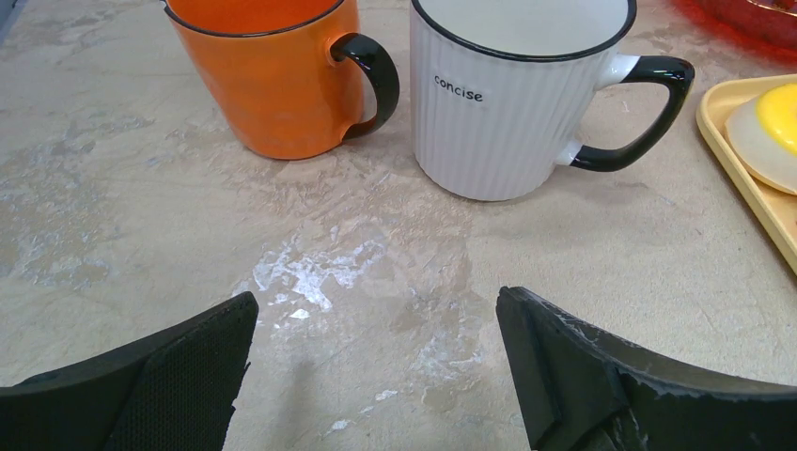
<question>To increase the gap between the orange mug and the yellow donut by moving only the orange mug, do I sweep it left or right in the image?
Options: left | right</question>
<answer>left</answer>
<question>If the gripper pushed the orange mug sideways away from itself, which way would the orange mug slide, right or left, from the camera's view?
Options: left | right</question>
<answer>left</answer>
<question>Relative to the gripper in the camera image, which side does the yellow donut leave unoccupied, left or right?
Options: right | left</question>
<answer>left</answer>
